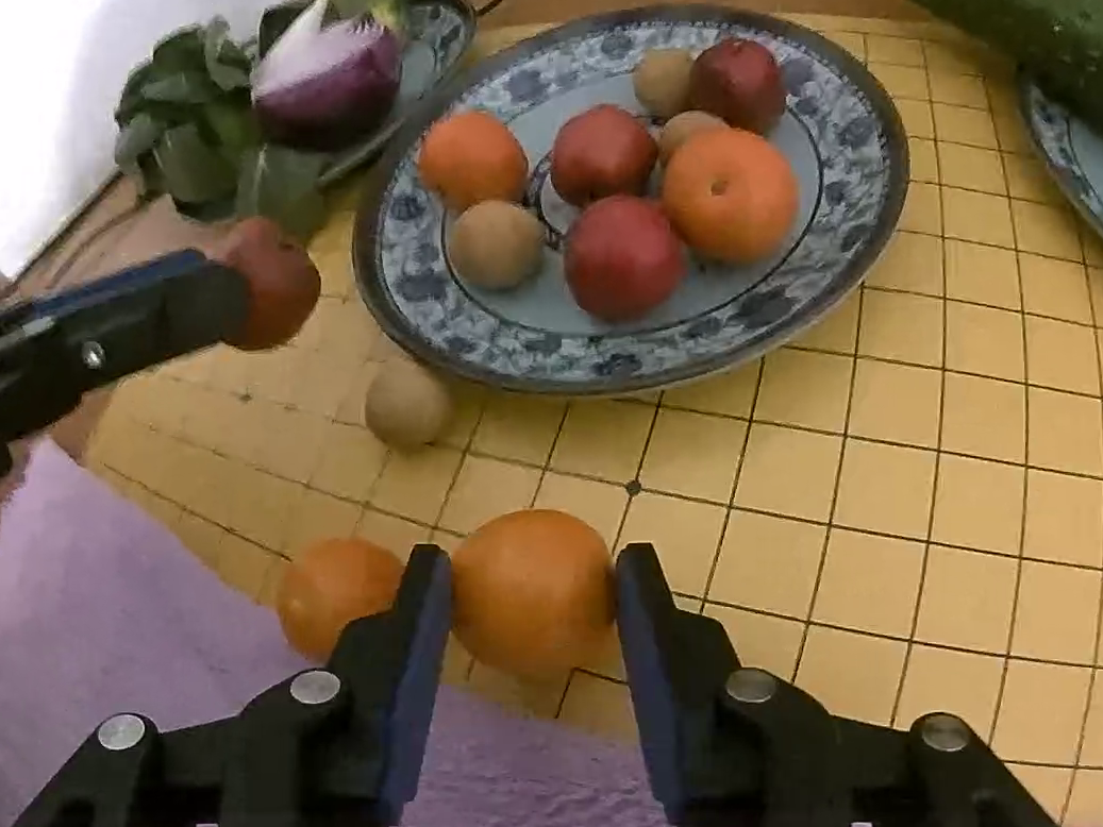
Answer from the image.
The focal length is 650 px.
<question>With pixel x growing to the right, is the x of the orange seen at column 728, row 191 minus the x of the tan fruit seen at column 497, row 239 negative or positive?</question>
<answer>positive</answer>
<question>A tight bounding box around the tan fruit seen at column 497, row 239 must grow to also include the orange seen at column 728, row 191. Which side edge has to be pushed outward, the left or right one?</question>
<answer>right</answer>
